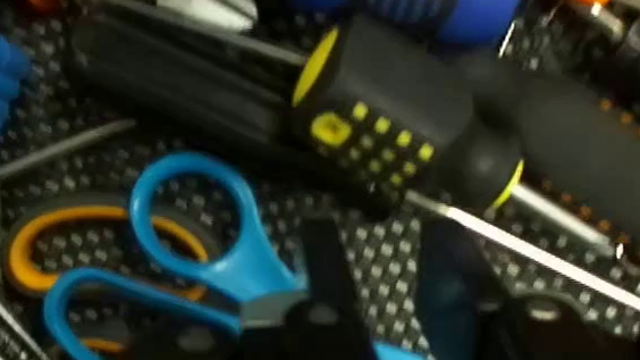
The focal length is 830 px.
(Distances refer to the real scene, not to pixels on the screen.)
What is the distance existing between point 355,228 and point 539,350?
17.5cm

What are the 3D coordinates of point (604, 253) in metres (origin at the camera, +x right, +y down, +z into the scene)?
(0.098, 0.026, 0.295)

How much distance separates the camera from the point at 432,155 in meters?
0.251

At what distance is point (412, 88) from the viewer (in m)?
0.247

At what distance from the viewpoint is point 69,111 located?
291mm

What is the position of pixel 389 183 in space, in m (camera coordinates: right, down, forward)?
(0.022, 0.001, 0.263)

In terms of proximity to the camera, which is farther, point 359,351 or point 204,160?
point 204,160

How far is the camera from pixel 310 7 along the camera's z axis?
25.8 centimetres

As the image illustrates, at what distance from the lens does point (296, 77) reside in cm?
27.0

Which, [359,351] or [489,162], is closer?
[359,351]

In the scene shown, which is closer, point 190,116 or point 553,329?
point 553,329

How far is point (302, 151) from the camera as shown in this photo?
0.874ft

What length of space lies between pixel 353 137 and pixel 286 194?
49 millimetres

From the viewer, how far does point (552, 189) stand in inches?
11.27

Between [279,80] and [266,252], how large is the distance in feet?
0.185

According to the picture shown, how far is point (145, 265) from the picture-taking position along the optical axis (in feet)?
0.946

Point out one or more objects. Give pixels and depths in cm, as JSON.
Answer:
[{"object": "stubby screwdriver", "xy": [388, 110], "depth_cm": 24.5}, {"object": "dotted dark mat", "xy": [386, 279], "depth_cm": 28.7}, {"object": "blue-handled scissors", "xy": [254, 265], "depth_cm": 27.5}]

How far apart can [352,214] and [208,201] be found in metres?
0.050
